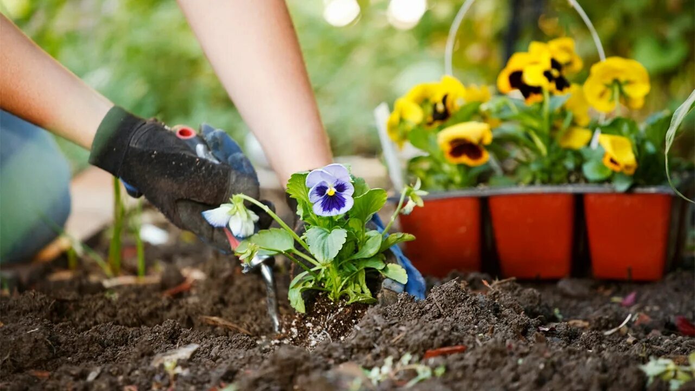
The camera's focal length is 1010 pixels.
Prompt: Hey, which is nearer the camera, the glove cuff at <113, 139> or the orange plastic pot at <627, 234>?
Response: the glove cuff

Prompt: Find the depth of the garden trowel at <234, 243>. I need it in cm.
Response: roughly 122.4 centimetres

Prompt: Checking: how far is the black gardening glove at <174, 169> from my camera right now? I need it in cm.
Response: roughly 121.6 centimetres

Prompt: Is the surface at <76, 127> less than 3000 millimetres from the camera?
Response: yes

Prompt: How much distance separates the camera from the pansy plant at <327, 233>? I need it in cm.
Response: roughly 110.9 centimetres

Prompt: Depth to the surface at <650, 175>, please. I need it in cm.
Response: roughly 142.1 centimetres

